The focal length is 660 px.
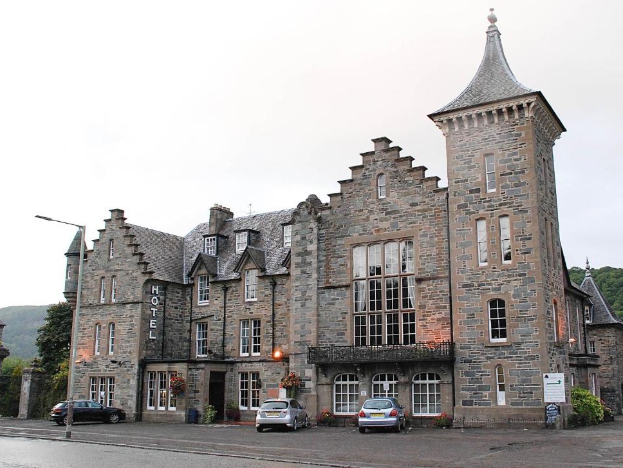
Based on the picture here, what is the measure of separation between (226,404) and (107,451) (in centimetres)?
1643

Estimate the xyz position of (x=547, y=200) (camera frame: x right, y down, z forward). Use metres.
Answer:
(10.92, -1.56, 30.47)

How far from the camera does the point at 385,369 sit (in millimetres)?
30598

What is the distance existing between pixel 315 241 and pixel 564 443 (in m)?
16.8

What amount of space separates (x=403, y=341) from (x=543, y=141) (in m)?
11.6

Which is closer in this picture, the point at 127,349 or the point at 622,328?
the point at 127,349

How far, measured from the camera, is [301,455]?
18.5m

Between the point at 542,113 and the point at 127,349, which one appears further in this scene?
the point at 127,349

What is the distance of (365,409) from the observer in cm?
2633

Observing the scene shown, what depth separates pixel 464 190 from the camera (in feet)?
100.0

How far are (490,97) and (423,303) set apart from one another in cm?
1015

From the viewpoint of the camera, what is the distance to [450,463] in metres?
16.2

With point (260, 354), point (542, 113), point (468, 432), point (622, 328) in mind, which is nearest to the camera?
point (468, 432)

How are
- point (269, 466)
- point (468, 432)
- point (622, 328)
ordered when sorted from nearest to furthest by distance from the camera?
point (269, 466) < point (468, 432) < point (622, 328)

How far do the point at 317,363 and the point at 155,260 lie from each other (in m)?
13.8

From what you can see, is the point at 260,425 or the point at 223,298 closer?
the point at 260,425

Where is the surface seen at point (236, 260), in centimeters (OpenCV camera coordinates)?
(-453, 158, 3958)

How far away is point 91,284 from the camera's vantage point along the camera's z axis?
136 ft

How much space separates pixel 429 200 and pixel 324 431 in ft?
38.6

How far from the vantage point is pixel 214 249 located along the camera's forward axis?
136ft

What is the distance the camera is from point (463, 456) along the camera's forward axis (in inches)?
704

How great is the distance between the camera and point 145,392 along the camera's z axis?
1467 inches

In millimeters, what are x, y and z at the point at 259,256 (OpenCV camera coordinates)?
(-2993, 1284, 37847)
